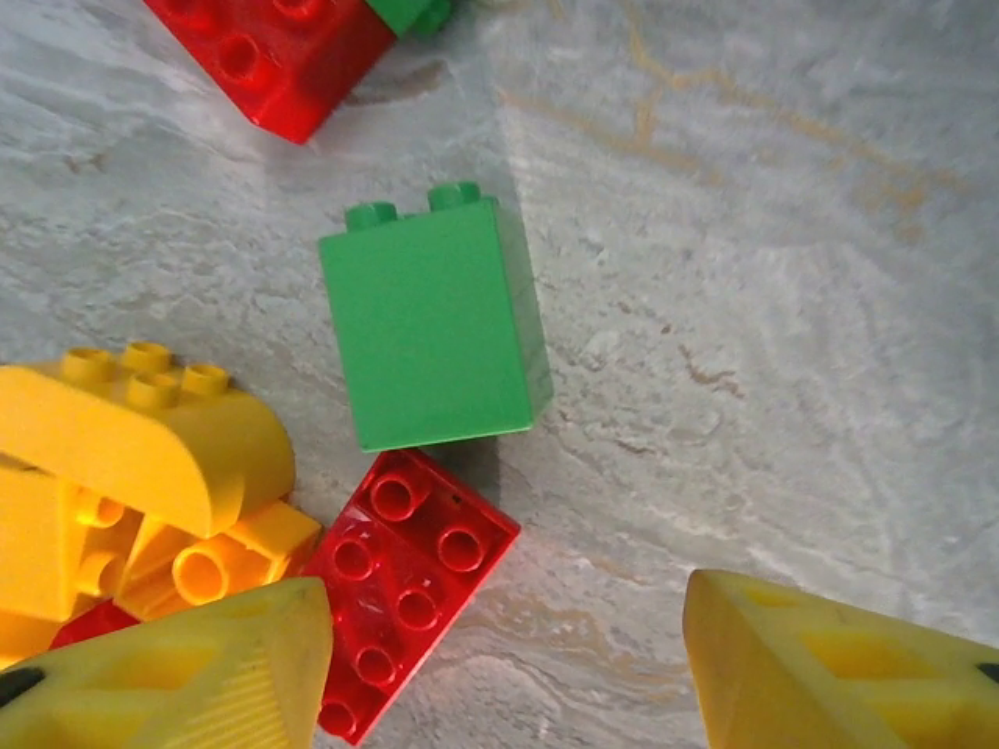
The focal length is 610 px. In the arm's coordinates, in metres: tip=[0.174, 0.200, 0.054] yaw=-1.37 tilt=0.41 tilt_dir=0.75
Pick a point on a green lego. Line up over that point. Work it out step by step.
Green lego: pixel (433, 320)
Spot straight below the gripper: (550, 516)
Gap right in the image ≈ -0.014 m
Gap up in the image ≈ 0.044 m
Image right, in the arm's axes = (cos(yaw), sin(yaw)) = (cos(-1.37), sin(-1.37)) = (0.199, -0.980)
Image up, in the arm's axes = (-sin(yaw), cos(yaw)) = (0.980, 0.199)
Move = gap right × image right + gap up × image up = -0.014 × (0.199, -0.980) + 0.044 × (0.980, 0.199) = (0.040, 0.022) m
Goal = tip + move = (0.174, 0.200) + (0.040, 0.022) = (0.214, 0.222) m
Distance to move = √(0.040² + 0.022²) = 0.046 m
Already lined up (within 0.02 m)? 0.046 ≥ 0.02, so no
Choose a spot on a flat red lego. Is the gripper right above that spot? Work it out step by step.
Flat red lego: pixel (398, 585)
Spot straight below the gripper: (550, 516)
Gap right in the image ≈ -0.027 m
Gap up in the image ≈ -0.010 m
Image right, in the arm's axes = (cos(yaw), sin(yaw)) = (cos(-1.37), sin(-1.37)) = (0.199, -0.980)
Image up, in the arm's axes = (-sin(yaw), cos(yaw)) = (0.980, 0.199)
Move = gap right × image right + gap up × image up = -0.027 × (0.199, -0.980) + (-0.010) × (0.980, 0.199) = (-0.015, 0.024) m
Goal = tip + move = (0.174, 0.200) + (-0.015, 0.024) = (0.159, 0.224) m
Distance to move = √((-0.015)² + 0.024²) = 0.028 m
Lined up (within 0.02 m)? 0.028 ≥ 0.02, so no
